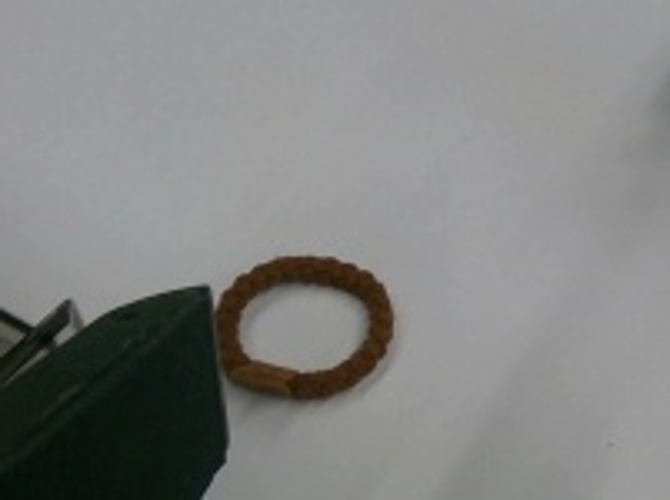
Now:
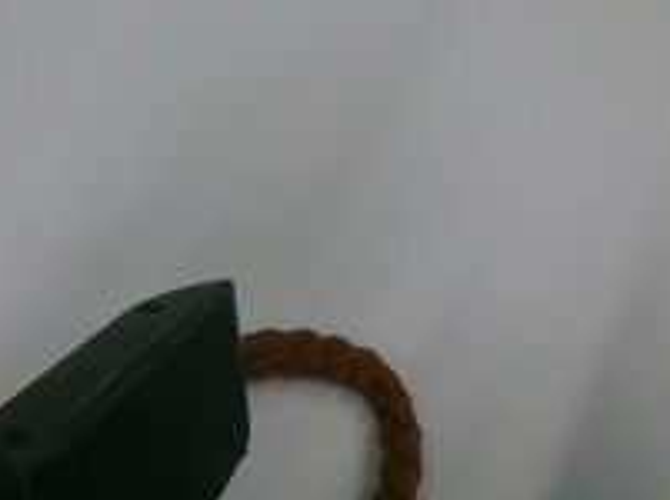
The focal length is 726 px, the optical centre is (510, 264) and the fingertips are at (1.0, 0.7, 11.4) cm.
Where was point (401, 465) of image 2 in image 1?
[381, 325]
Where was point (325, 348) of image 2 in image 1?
[341, 268]
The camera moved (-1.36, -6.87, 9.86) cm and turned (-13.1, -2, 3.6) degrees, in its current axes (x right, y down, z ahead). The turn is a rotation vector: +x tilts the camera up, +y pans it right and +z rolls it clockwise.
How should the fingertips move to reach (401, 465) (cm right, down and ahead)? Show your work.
Same point in image 1: (381, 325)
Lens distortion: small
Without the rotation = (381, 325) rotated by (13.1, 2, -3.6) degrees = (405, 166)
Parallax in y = 166 − 465 = -299 px
Pixels from centre = 166 − 264 = -98 px
Depth = (focal length × move down − pixels from centre × move ahead) / parallax = (726 × (-6.87) − (-98) × 9.86) / (-299) = (-4987.62 − (-966.28)) / (-299) = -4021.34 / (-299) = 13.4 cm
Right of the camera = (x − centre x) × depth / focal length = (401 − 510) × 13.4 / 726 = -2.0 cm
Down from the camera = (y − centre y) × depth / focal length = (465 − 264) × 13.4 / 726 = 3.7 cm
From the fingertips = (right, down, depth) − fingertips = (-2.0, 3.7, 13.4) − (1.0, 0.7, 11.4) = (-3.0, 3.0, 2.0) cm
If I closed now, would that point be between the fingertips? no
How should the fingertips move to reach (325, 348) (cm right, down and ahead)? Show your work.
Same point in image 1: (341, 268)
Lens distortion: small
Without the rotation = (341, 268) rotated by (13.1, 2, -3.6) degrees = (359, 110)
Parallax in y = 110 − 348 = -238 px
Pixels from centre = 110 − 264 = -154 px
Depth = (focal length × move down − pixels from centre × move ahead) / parallax = (726 × (-6.87) − (-154) × 9.86) / (-238) = (-4987.62 − (-1518.44)) / (-238) = -3469.18 / (-238) = 14.6 cm
Right of the camera = (x − centre x) × depth / focal length = (325 − 510) × 14.6 / 726 = -3.7 cm
Down from the camera = (y − centre y) × depth / focal length = (348 − 264) × 14.6 / 726 = 1.7 cm
From the fingertips = (right, down, depth) − fingertips = (-3.7, 1.7, 14.6) − (1.0, 0.7, 11.4) = (-4.7, 1.0, 3.2) cm
If I closed now, would that point be between the fingertips? no
